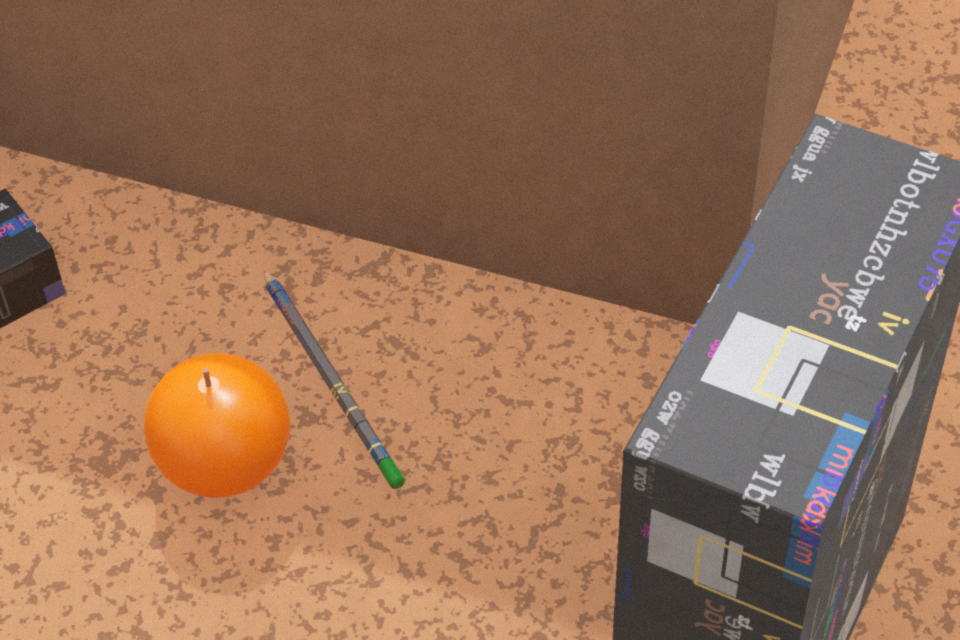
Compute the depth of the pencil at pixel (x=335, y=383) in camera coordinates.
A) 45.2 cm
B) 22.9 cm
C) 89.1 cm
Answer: C)
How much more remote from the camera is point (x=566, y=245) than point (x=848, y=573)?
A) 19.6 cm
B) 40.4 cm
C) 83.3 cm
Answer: A)
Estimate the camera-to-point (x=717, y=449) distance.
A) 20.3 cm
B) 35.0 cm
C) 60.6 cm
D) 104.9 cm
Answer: C)
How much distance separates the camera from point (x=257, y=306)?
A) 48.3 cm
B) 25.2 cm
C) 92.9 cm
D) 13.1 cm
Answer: C)
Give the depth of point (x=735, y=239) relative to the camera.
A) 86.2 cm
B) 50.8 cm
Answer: A)
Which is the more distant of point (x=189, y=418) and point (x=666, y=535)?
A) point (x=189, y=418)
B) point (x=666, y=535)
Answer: A)
